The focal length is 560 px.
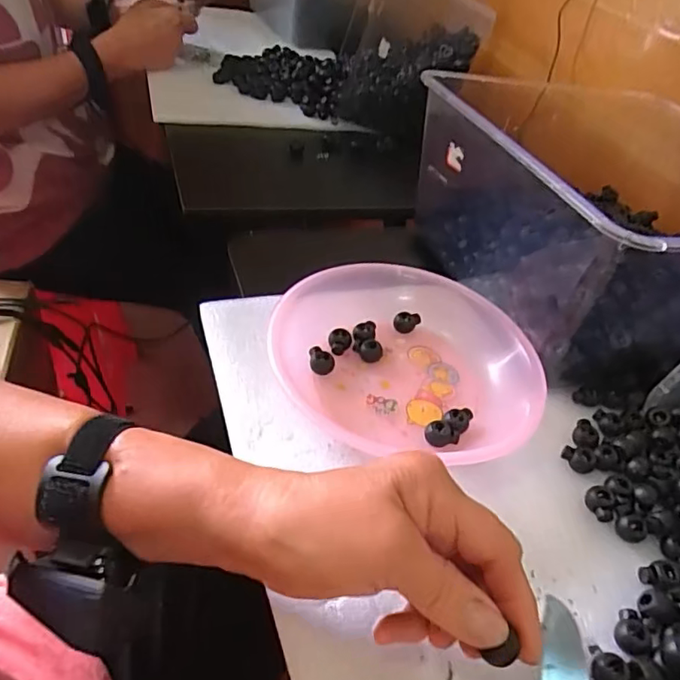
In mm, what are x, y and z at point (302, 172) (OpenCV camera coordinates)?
(-46, -207, 699)

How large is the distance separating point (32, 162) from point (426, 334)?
24.86 inches

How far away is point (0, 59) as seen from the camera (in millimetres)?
686

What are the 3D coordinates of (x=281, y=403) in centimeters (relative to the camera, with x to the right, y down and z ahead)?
(-4.0, 4.3, 38.3)

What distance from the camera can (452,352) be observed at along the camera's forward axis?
44.1cm

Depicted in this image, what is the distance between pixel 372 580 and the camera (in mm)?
227

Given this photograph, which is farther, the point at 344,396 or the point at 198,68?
the point at 198,68

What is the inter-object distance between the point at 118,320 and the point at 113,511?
29.78 inches

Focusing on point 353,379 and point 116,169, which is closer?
point 353,379

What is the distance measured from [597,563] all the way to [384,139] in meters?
0.571

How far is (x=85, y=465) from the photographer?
0.274 meters

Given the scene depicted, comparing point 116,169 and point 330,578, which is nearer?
point 330,578

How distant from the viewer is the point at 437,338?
447 millimetres

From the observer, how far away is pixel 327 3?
104.9cm

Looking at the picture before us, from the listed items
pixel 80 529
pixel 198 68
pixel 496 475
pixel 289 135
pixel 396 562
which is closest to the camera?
pixel 396 562

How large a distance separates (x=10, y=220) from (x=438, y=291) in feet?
2.089

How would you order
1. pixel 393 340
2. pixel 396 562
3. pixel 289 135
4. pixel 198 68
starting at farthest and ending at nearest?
pixel 198 68 > pixel 289 135 > pixel 393 340 > pixel 396 562

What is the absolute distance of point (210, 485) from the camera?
0.255m

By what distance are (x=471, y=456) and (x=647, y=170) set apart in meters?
0.479

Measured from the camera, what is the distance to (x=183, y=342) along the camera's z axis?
1.027 meters

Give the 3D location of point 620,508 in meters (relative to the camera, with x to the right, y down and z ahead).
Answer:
(0.175, 0.105, 0.351)

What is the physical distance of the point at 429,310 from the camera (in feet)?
1.519

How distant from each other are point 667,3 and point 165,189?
0.711 m
